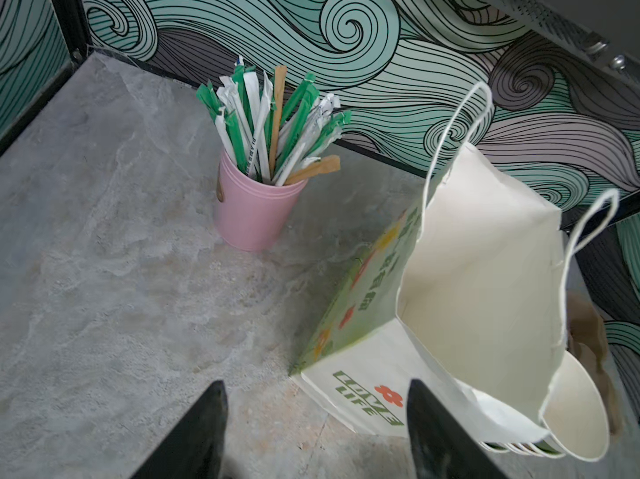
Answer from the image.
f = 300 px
How big is the gap between the gripper tips and the open white paper bag at [478, 269] in centimeters? No need to be exact.
Answer:
Around 32 cm to the open white paper bag at [478, 269].
